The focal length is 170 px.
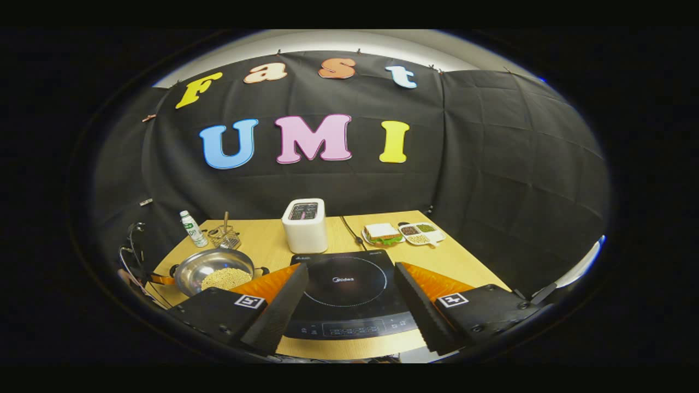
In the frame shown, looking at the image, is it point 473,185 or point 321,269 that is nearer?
point 321,269

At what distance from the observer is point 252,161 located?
632mm

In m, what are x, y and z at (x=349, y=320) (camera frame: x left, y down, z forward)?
(0.000, 0.234, 0.238)

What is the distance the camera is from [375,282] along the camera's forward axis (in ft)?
1.135

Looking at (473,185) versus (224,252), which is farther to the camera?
(473,185)

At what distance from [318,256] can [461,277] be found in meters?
0.426

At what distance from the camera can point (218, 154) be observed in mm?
557

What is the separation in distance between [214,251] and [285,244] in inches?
10.99

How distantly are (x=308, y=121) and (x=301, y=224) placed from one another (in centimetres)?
50.8

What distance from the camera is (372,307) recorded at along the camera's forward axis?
273mm

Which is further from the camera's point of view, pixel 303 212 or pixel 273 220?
pixel 273 220

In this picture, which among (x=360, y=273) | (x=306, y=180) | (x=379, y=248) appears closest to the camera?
(x=360, y=273)

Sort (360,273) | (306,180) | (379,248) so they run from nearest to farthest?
(360,273) → (379,248) → (306,180)

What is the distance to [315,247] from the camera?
48.6 centimetres

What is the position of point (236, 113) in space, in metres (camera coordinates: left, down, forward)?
(0.557, -0.536, 0.490)

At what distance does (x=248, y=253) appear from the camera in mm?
486

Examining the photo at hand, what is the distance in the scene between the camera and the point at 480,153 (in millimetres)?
568

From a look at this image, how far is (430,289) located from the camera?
0.086 meters

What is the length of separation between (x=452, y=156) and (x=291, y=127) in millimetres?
847

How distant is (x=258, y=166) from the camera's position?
2.131 ft

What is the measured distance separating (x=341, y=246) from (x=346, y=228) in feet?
0.430

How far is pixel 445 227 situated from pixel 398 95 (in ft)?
2.948

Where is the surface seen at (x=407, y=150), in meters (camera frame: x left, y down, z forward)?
(-0.291, -0.340, 0.756)
